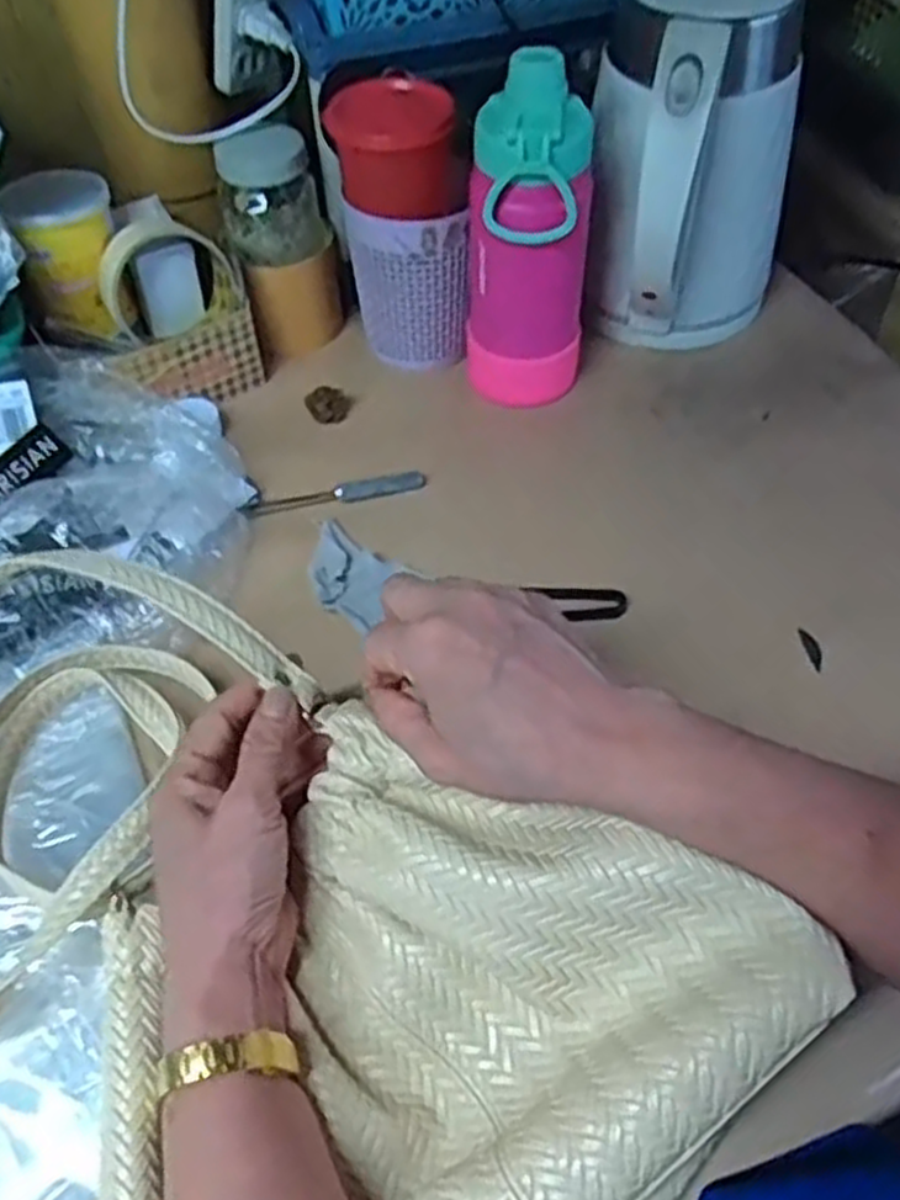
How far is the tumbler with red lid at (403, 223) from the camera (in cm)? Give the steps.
Opposite edges: (381, 76), (439, 366)
Real size ≈ 19.6 cm
Apparent size = √((439 - 381)² + (366 - 76)²) = 296 px
Focal length ≈ 940 px
Depth = focal length × real size / apparent size = 940 × 19.6 / 296 = 62.2 cm
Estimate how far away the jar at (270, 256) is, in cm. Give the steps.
Opposite edges: (246, 131), (312, 352)
Real size ≈ 15.9 cm
Apparent size = √((312 - 246)² + (352 - 131)²) = 231 px
Depth = focal length × real size / apparent size = 940 × 15.9 / 231 = 64.7 cm
